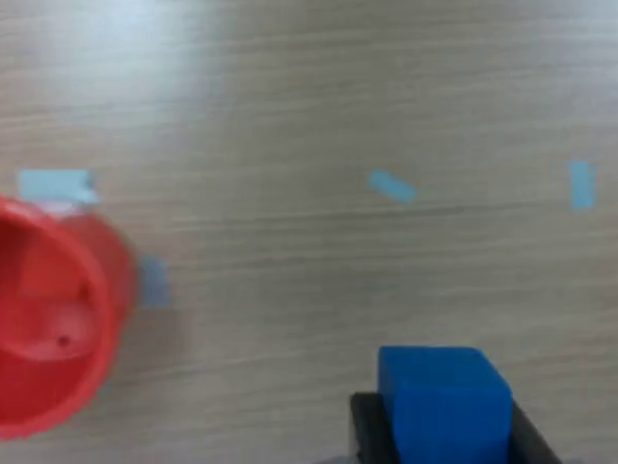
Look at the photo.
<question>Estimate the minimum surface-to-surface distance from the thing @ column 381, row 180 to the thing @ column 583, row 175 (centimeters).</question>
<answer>approximately 7.5 centimetres</answer>
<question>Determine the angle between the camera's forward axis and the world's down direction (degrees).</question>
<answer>approximately 10 degrees</answer>
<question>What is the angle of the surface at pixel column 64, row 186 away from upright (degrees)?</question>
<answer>approximately 90 degrees</answer>
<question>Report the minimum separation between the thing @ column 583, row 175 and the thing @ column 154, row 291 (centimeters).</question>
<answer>approximately 20.3 centimetres</answer>
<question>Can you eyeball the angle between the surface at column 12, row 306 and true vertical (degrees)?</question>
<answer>approximately 88 degrees</answer>
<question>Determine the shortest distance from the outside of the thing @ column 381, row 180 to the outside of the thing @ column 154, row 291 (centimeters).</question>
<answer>approximately 10.8 centimetres</answer>
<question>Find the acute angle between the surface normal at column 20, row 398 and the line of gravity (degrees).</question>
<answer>approximately 90 degrees</answer>
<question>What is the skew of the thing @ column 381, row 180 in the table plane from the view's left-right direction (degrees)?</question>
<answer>approximately 29 degrees</answer>
